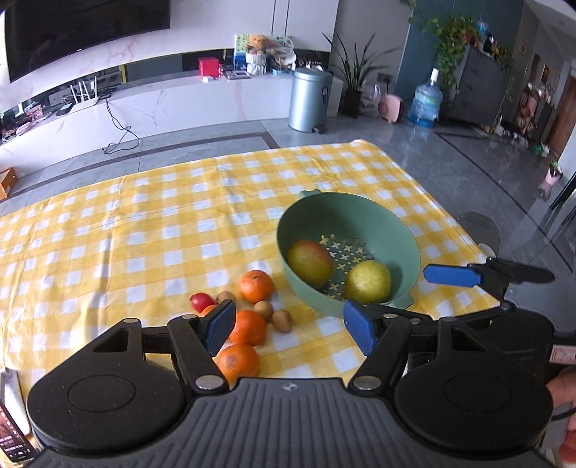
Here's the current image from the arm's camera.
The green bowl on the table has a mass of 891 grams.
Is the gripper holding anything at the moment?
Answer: No, there is nothing visible between its black fingers.
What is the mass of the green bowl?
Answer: The green bowl has a mass of 891 grams.
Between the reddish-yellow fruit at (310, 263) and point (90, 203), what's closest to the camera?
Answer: reddish-yellow fruit at (310, 263)
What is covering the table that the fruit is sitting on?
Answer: A yellow and white checked cloth
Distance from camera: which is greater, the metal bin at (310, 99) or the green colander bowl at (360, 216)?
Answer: metal bin
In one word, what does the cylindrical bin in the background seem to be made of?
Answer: Metal
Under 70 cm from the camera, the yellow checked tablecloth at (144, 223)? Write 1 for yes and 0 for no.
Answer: 1
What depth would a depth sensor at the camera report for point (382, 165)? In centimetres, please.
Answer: 65
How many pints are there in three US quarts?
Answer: Six pints
